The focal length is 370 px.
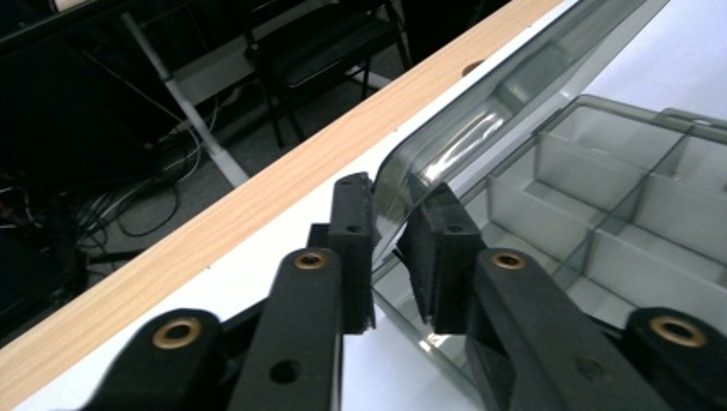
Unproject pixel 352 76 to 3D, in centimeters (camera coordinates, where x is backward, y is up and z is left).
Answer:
(-174.7, 60.8, 5.2)

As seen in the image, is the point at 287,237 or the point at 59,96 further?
the point at 59,96

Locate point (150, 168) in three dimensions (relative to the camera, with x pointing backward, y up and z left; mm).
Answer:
(-1515, 152, 873)

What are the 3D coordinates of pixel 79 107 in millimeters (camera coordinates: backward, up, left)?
(-1290, 345, 991)

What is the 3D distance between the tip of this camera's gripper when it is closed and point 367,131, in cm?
29.5

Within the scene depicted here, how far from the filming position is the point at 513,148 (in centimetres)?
23.0

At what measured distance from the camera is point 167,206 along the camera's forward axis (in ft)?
4.903

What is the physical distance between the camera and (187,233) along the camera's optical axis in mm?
356

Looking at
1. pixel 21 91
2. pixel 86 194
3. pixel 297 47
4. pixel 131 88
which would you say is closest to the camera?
pixel 297 47

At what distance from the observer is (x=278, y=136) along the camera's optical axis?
149.0 centimetres

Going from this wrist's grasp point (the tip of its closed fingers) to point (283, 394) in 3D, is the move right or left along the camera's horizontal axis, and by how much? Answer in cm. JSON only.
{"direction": "left", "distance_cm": 1.9}

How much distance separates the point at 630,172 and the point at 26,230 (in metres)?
1.729

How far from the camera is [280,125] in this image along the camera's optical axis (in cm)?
170.5

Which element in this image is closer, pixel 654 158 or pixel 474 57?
pixel 654 158

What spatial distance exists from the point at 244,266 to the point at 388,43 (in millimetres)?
989

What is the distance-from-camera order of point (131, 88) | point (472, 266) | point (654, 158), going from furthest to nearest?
1. point (131, 88)
2. point (654, 158)
3. point (472, 266)

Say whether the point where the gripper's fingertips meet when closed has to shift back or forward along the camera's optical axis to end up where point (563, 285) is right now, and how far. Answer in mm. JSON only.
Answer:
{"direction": "forward", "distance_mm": 86}

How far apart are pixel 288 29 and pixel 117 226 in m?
1.030

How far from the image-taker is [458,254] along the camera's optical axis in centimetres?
7.8

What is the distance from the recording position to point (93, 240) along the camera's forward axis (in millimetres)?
1453

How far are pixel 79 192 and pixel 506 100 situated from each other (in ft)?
6.644

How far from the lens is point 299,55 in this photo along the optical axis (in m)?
1.070

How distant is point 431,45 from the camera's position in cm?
144.9

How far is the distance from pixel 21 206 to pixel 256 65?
1.130 m

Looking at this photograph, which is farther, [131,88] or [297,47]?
[131,88]

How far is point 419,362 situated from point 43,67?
1539 millimetres

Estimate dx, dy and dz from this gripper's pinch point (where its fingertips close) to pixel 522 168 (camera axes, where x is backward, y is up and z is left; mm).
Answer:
(-134, 26, -95)
